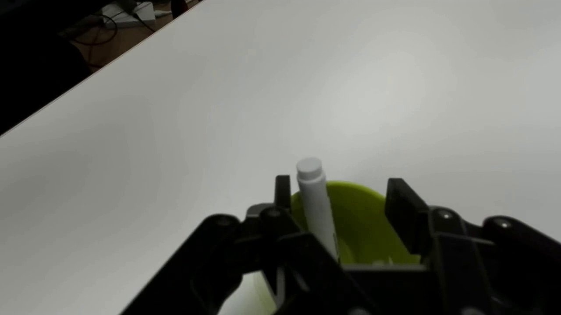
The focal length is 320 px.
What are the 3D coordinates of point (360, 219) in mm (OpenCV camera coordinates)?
(52, 40, 215)

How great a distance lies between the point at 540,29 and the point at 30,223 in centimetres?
59.7

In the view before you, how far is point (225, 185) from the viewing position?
0.897 ft

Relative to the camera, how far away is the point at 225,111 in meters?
0.30

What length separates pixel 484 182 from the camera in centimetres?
31.0

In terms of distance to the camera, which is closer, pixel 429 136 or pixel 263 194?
pixel 263 194

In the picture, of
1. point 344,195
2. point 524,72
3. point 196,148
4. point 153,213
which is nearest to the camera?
point 344,195

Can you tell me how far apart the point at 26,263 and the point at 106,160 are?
91mm

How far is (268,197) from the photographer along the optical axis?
27.3 centimetres

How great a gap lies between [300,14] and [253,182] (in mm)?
215

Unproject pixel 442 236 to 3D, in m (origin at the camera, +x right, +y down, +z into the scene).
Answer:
(0.051, 0.025, 0.102)

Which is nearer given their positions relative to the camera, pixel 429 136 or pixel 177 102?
pixel 177 102

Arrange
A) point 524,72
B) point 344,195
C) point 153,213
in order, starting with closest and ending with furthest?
point 344,195 < point 153,213 < point 524,72

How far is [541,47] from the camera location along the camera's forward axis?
1.333 ft

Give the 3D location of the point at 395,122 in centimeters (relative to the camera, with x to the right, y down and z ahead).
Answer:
(11.4, -3.7, 32.5)

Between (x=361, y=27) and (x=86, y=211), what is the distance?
33.8 cm

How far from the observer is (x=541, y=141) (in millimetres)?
341

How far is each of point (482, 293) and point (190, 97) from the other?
0.920 ft

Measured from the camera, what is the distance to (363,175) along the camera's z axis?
295 mm

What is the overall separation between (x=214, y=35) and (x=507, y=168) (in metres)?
0.33

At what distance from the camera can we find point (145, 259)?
241mm

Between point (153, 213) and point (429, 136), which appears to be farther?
point (429, 136)

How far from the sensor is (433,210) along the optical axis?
0.13m
